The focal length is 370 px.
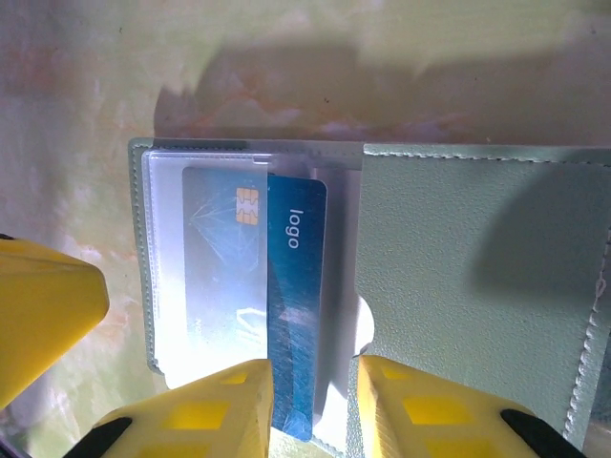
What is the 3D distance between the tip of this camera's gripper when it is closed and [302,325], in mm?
22

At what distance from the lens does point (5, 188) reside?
0.757ft

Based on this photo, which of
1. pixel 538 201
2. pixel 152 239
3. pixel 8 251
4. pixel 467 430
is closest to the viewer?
pixel 467 430

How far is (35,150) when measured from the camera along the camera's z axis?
0.665ft

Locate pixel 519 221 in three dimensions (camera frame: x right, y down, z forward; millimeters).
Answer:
(48, -2, 83)

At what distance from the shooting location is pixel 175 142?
0.14m

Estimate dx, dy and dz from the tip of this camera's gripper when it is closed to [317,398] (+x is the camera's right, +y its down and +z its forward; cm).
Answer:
(0.1, 1.9, 2.8)

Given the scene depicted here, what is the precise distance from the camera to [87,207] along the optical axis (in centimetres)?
18.6

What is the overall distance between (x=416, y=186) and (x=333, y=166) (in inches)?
0.99

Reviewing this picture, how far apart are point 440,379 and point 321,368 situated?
0.05 metres

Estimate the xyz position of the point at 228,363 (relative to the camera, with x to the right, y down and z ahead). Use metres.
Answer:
(-0.028, 0.047, 0.132)

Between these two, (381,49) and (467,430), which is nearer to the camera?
(467,430)

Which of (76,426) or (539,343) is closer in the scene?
(539,343)

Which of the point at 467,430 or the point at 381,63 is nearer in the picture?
the point at 467,430

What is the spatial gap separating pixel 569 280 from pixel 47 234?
247mm

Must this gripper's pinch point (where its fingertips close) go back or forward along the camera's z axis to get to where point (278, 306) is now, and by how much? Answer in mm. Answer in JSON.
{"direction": "forward", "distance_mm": 23}

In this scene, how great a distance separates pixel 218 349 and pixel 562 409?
4.07 inches

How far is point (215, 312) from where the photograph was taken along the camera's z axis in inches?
5.14

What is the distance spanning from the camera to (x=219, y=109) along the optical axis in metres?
0.13

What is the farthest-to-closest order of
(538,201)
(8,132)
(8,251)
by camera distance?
1. (8,132)
2. (8,251)
3. (538,201)

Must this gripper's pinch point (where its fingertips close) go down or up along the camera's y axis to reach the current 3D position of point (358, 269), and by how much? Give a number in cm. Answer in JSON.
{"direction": "up", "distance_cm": 2.5}

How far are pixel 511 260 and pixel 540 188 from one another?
1.7 cm

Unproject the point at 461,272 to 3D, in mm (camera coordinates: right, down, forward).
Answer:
(38, 11, 91)

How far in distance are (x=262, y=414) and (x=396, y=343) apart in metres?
0.04

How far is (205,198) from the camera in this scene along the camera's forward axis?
124 mm

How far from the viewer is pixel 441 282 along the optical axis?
94 millimetres

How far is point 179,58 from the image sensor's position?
0.450 ft
